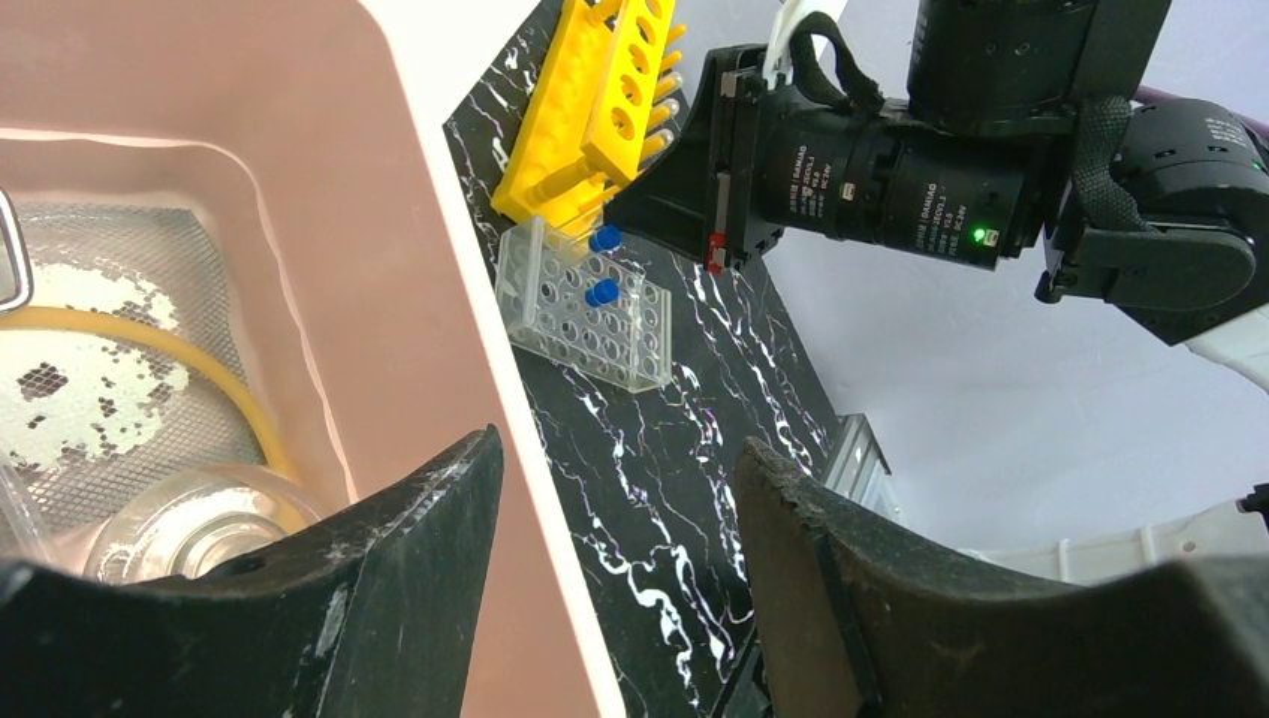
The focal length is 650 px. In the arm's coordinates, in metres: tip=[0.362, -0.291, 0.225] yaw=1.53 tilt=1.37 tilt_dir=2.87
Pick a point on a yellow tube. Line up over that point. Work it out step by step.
Yellow tube: at (38, 317)
Spot straight below the gripper: (265, 526)
Error right in the image ≈ -0.093 m
Error up in the image ≈ 0.057 m
Image right, in the arm's axes = (cos(yaw), sin(yaw)) = (cos(1.53), sin(1.53)) = (0.041, 0.999)
Image up, in the arm's axes = (-sin(yaw), cos(yaw)) = (-0.999, 0.041)
Move = error right × image right + error up × image up = -0.093 × (0.041, 0.999) + 0.057 × (-0.999, 0.041) = (-0.061, -0.091) m
New position = tip + move = (0.362, -0.291) + (-0.061, -0.091) = (0.301, -0.382) m
Distance to move = √((-0.061)² + (-0.091)²) = 0.110 m
Already lined up (within 0.02 m)? 0.110 ≥ 0.02, so no
